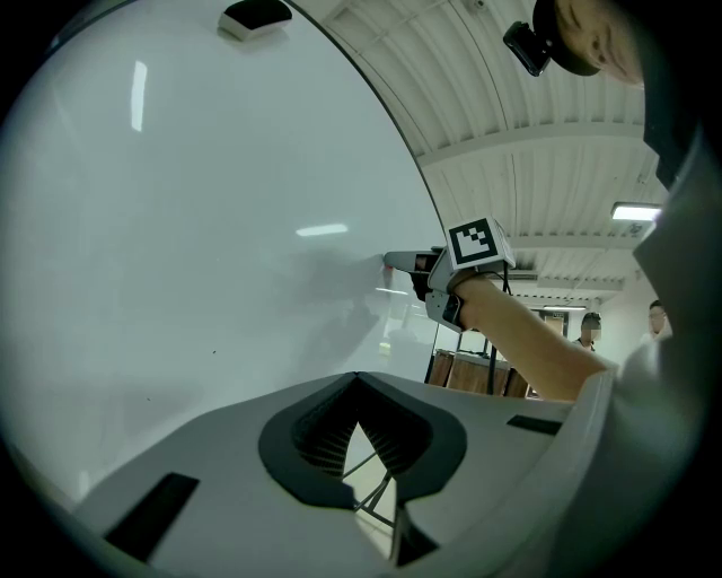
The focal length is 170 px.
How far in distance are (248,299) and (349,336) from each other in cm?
16.2

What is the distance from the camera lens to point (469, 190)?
1.67 metres

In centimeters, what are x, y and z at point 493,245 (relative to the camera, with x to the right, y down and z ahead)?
(16.2, -5.1, 17.3)

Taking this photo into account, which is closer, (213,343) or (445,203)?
(213,343)

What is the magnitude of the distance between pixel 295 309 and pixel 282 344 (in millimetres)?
42

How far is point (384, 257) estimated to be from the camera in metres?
0.33

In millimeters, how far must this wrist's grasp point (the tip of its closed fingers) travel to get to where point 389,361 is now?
315

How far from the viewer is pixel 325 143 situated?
19.1 cm

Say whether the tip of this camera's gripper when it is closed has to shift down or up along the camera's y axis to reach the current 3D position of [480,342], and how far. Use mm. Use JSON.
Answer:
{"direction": "down", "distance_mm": 1457}

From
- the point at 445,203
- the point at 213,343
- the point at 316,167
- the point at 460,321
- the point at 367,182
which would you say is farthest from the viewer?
the point at 445,203

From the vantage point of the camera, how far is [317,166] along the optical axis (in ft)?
0.62

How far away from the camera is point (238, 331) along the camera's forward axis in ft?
0.45

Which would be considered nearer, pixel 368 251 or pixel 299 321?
pixel 299 321

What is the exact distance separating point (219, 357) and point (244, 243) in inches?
4.24

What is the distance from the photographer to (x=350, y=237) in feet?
0.81

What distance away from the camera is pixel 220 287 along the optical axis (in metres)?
0.12

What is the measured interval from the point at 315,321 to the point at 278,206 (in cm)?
14.1

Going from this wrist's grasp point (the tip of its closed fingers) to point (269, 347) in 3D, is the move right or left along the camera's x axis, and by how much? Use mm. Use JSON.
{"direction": "left", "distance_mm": 104}

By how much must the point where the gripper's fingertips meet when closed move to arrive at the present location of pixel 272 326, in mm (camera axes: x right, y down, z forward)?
(-100, -12, 55)

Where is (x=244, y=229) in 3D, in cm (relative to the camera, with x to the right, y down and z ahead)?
(-10.6, -5.3, 13.5)

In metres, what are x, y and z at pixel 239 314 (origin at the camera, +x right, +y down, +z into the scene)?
(-0.112, 0.025, 0.138)

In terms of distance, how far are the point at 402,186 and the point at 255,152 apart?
34.3cm

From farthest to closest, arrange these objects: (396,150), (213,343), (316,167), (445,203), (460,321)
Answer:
1. (445,203)
2. (396,150)
3. (460,321)
4. (316,167)
5. (213,343)

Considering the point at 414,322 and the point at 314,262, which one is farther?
the point at 414,322

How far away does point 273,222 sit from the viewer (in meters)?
0.16

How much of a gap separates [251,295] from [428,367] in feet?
2.68

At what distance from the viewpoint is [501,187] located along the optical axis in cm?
145.6
